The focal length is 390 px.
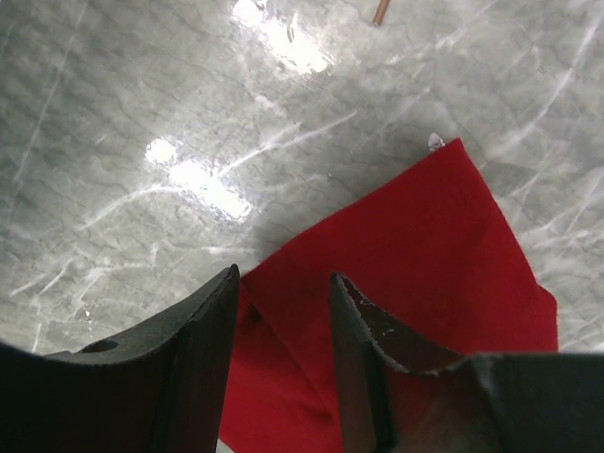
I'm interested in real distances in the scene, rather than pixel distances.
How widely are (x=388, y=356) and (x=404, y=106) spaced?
108 millimetres

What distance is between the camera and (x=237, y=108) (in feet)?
0.502

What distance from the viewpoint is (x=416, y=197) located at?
157 millimetres

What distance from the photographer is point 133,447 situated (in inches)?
2.49

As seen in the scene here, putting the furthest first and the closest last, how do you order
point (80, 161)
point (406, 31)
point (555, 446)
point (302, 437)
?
point (302, 437) → point (80, 161) → point (406, 31) → point (555, 446)

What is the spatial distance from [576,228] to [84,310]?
226 millimetres

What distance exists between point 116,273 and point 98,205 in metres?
0.033

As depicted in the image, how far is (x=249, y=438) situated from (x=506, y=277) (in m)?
0.145

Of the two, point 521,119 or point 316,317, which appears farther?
point 316,317

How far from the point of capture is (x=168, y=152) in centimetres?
16.0

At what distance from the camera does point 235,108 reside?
0.153m

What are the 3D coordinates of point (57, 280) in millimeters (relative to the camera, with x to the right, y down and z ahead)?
(-118, 26, 183)

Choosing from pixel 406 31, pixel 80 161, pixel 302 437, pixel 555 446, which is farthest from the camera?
pixel 302 437

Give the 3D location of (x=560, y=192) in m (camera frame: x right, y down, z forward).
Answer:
(0.104, -0.014, 0.155)

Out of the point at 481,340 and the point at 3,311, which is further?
the point at 3,311

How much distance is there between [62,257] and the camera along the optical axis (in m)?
0.179

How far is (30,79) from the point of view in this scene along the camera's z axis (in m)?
0.154

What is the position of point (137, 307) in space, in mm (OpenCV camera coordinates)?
(-79, 39, 184)

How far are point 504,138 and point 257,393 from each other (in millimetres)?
155

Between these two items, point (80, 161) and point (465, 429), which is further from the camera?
point (80, 161)

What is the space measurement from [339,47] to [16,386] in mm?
141

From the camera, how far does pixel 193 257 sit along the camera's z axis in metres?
0.174

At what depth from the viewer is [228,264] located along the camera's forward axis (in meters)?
0.174
